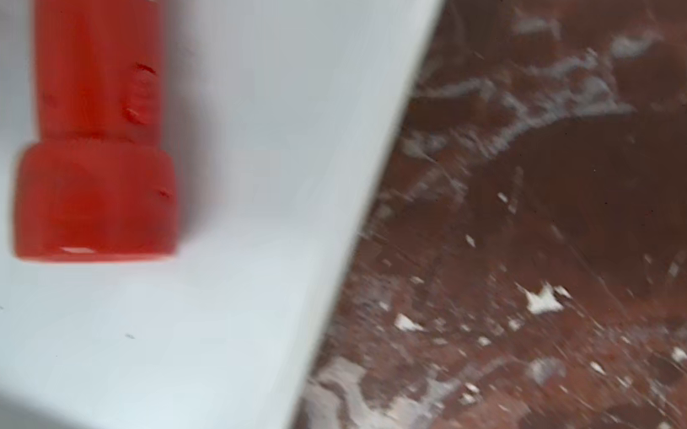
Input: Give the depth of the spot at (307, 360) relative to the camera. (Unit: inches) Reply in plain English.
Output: Measured from the camera, the spot at (307, 360) is 5.7 inches away.
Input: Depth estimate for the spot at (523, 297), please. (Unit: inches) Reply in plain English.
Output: The camera sees the spot at (523, 297) at a depth of 7.7 inches.
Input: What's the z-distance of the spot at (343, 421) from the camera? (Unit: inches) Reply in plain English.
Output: The spot at (343, 421) has a depth from the camera of 8.2 inches.
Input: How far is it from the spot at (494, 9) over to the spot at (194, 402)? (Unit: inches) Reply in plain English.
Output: Measured point to point, the spot at (494, 9) and the spot at (194, 402) are 6.7 inches apart.
